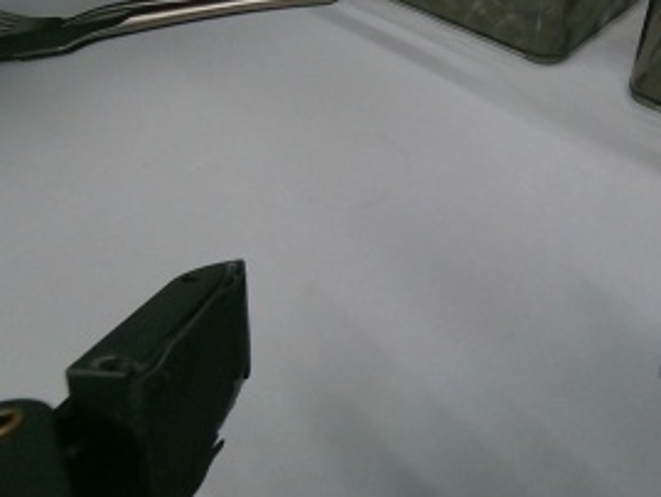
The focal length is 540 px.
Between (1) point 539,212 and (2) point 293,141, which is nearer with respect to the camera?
(1) point 539,212

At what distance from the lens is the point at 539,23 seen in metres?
0.20

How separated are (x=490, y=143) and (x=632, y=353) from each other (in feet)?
0.29

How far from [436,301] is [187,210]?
96 millimetres

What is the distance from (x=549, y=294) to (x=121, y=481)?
11.6cm

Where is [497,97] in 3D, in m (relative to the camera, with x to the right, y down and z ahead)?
(0.065, -0.059, 0.201)

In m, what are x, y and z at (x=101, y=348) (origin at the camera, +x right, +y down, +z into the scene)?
(-0.027, 0.012, 0.069)

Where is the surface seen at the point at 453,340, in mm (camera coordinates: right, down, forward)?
(33, 25, 141)

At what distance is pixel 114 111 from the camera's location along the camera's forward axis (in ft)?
0.80

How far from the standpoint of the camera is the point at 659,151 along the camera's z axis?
0.547 ft

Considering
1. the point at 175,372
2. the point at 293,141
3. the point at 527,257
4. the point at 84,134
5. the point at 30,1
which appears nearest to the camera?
the point at 175,372

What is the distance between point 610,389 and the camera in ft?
0.40

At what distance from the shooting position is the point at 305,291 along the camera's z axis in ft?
0.53

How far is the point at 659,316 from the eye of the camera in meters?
0.13

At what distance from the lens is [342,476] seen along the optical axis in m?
0.13

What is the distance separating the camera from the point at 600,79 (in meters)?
0.20

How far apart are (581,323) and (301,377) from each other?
0.250 feet

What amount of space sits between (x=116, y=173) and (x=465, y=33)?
15.8 centimetres

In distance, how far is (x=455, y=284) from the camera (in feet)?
0.50

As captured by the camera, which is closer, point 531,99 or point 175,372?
point 175,372

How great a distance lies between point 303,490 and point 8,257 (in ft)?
0.45

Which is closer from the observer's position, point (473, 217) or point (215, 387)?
point (215, 387)

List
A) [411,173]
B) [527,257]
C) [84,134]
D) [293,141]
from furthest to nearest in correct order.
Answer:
[84,134]
[293,141]
[411,173]
[527,257]
